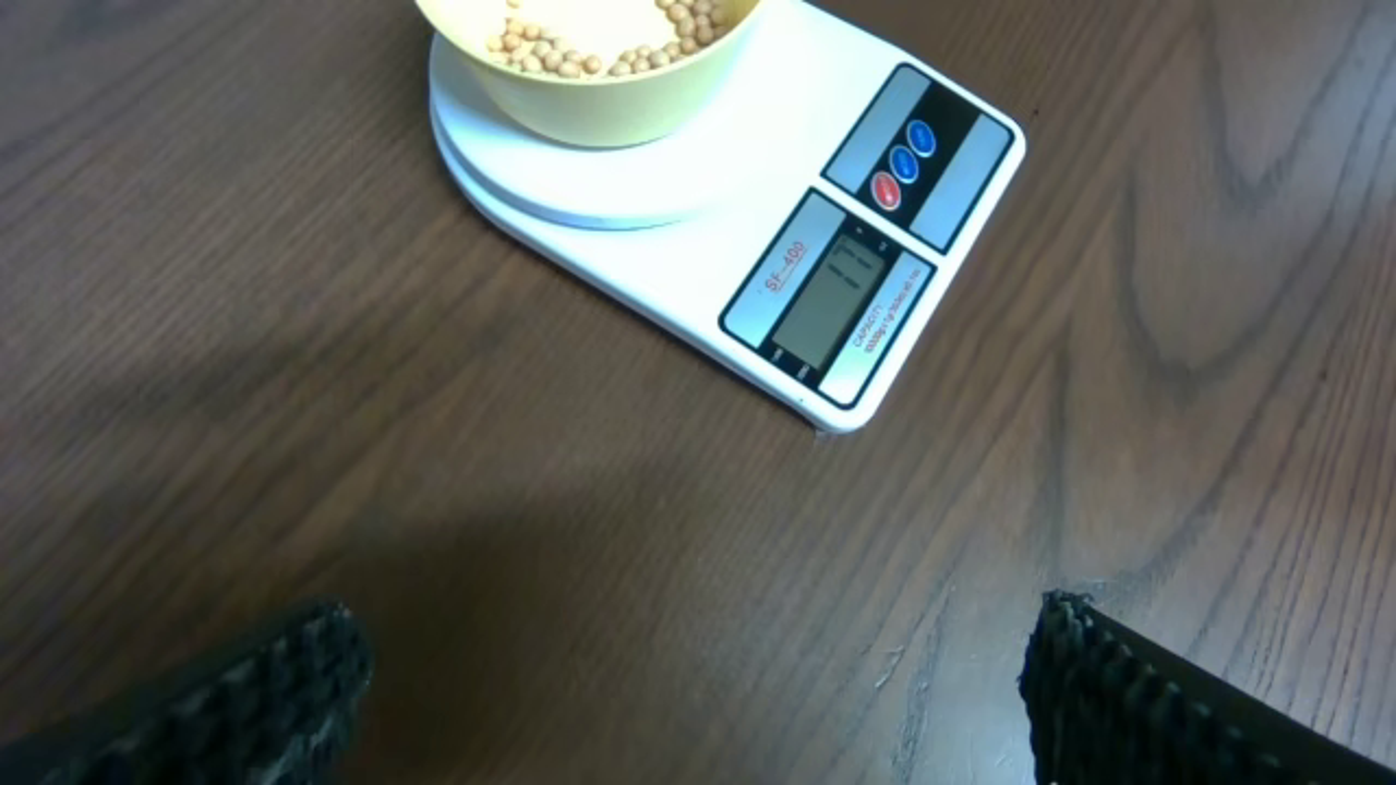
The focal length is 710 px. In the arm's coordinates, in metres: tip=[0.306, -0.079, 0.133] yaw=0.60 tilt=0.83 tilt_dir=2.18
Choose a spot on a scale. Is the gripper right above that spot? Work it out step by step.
Scale: pixel (777, 227)
Where the gripper would land: (701, 659)
Error right in the image: about 0.027 m
Error up in the image: about 0.145 m
Image right, in the arm's axes = (cos(yaw), sin(yaw)) = (cos(0.60), sin(0.60)) = (0.825, 0.565)
Image up, in the arm's axes = (-sin(yaw), cos(yaw)) = (-0.565, 0.825)
Move = error right * image right + error up * image up = 0.027 * (0.825, 0.565) + 0.145 * (-0.565, 0.825) = (-0.060, 0.135) m
Target = tip + move = (0.306, -0.079) + (-0.060, 0.135) = (0.246, 0.056) m
Length of the move = sqrt((-0.060)^2 + 0.135^2) = 0.148 m
Lined up (within 0.02 m)? 0.148 >= 0.02, so no
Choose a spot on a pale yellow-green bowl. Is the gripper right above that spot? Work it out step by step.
Pale yellow-green bowl: pixel (618, 110)
Where the gripper would land: (701, 659)
Error right in the image: about -0.026 m
Error up in the image: about 0.156 m
Image right, in the arm's axes = (cos(yaw), sin(yaw)) = (cos(0.60), sin(0.60)) = (0.825, 0.565)
Image up, in the arm's axes = (-sin(yaw), cos(yaw)) = (-0.565, 0.825)
Move = error right * image right + error up * image up = -0.026 * (0.825, 0.565) + 0.156 * (-0.565, 0.825) = (-0.110, 0.114) m
Target = tip + move = (0.306, -0.079) + (-0.110, 0.114) = (0.196, 0.035) m
Length of the move = sqrt((-0.110)^2 + 0.114^2) = 0.158 m
Lined up (within 0.02 m)? 0.158 >= 0.02, so no
